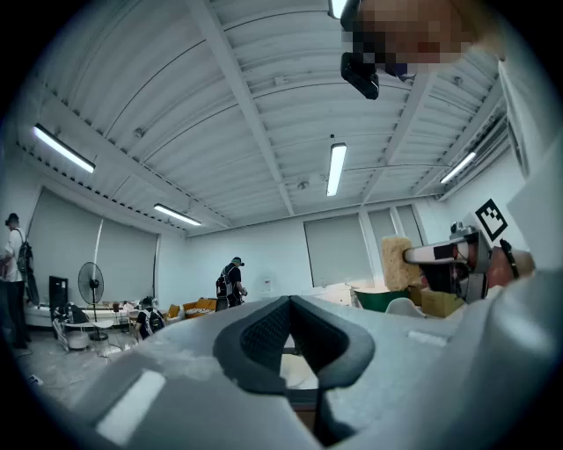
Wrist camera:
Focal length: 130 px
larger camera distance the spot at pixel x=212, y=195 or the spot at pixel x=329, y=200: The spot at pixel x=329, y=200.
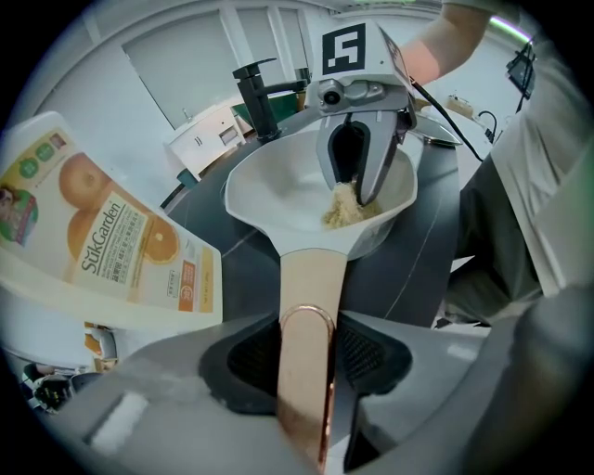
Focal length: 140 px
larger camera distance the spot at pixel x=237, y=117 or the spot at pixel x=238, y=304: The spot at pixel x=237, y=117.
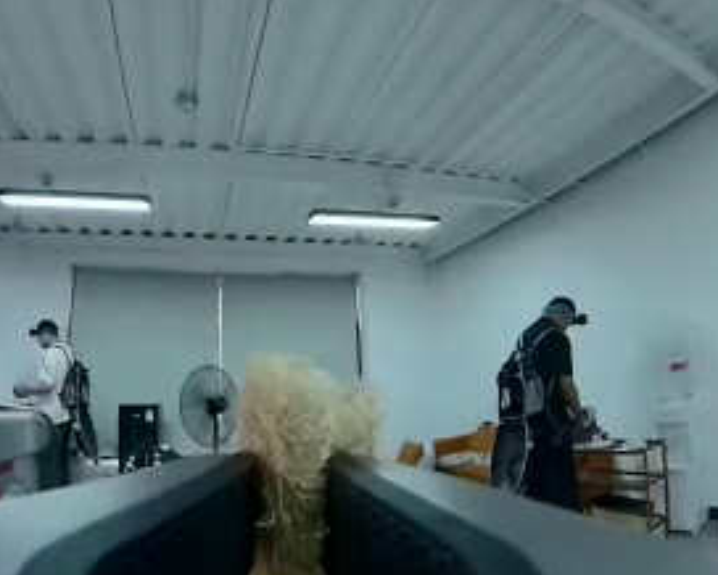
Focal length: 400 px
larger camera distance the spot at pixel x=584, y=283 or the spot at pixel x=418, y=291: The spot at pixel x=418, y=291.
